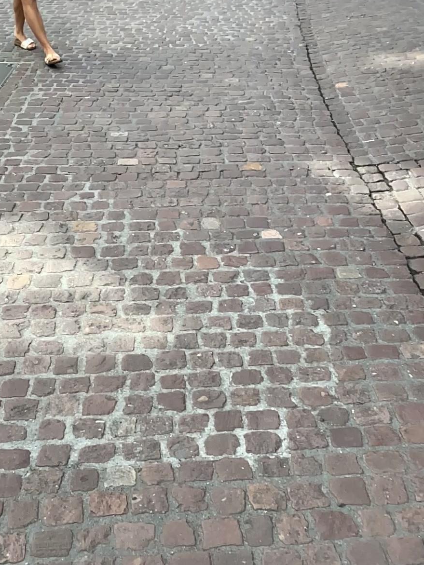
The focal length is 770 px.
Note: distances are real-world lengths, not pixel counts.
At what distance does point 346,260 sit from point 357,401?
850 mm

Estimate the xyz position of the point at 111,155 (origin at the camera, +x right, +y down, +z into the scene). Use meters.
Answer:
(-0.51, -0.64, 3.91)

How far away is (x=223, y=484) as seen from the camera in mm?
1963

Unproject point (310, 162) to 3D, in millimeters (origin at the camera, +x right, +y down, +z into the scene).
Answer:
(485, -589, 3815)

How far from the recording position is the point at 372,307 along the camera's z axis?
267 centimetres

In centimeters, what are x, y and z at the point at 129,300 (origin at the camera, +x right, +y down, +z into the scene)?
(-29, 6, 272)

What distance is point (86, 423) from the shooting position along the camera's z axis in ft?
7.09

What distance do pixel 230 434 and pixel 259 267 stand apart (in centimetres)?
93

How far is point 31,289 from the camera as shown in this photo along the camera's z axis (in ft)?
9.13

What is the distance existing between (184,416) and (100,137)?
2324mm

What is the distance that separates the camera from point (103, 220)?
3.27 meters

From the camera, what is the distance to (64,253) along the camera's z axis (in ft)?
9.91

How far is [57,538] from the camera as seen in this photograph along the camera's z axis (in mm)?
1806

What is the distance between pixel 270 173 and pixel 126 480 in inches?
81.9

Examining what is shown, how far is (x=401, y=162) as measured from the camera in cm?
378

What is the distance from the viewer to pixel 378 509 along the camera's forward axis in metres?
1.88
